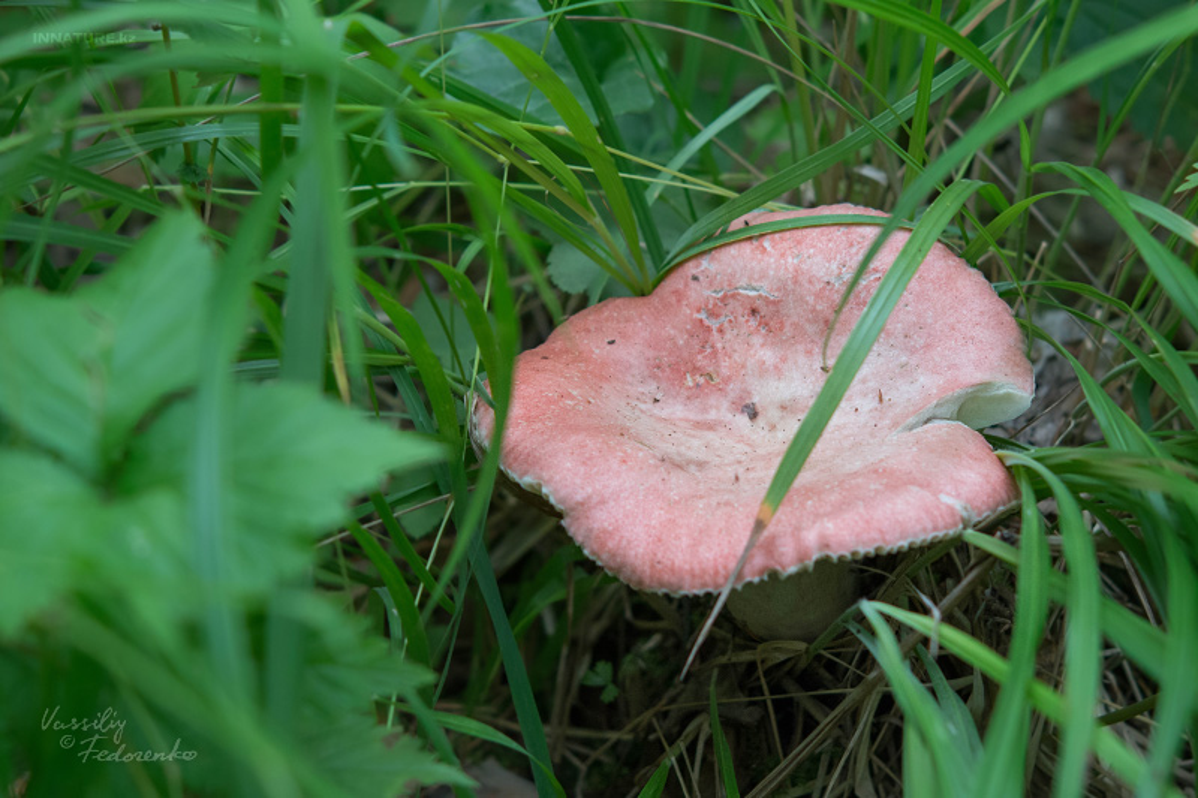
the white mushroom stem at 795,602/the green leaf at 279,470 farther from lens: the white mushroom stem
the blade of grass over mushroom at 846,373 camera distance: 19.0 cm
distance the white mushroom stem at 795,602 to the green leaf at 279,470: 13.6 cm
